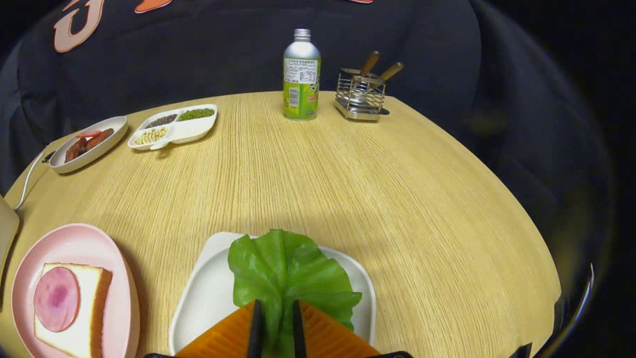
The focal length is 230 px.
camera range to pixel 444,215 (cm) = 24.4
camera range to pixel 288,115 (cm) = 37.7
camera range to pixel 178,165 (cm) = 26.2
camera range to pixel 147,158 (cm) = 27.3
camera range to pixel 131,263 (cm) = 14.6
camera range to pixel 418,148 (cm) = 35.1
